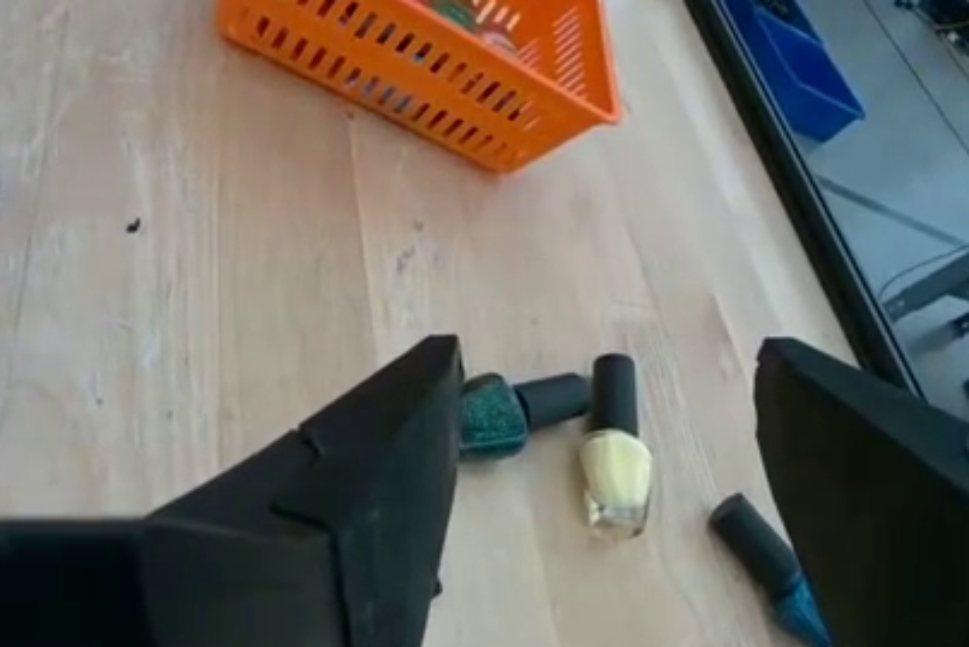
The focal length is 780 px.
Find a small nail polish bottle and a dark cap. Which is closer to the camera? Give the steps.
Small nail polish bottle: at (611, 455), depth ≈ 25.3 cm
Dark cap: at (611, 366), depth ≈ 27.9 cm
Depths: 25.3 < 27.9
Closer to the camera: small nail polish bottle
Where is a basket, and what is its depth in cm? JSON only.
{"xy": [501, 104], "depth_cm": 28.7}
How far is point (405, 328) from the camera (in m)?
0.25
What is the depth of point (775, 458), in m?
0.10
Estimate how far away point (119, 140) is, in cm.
22.2
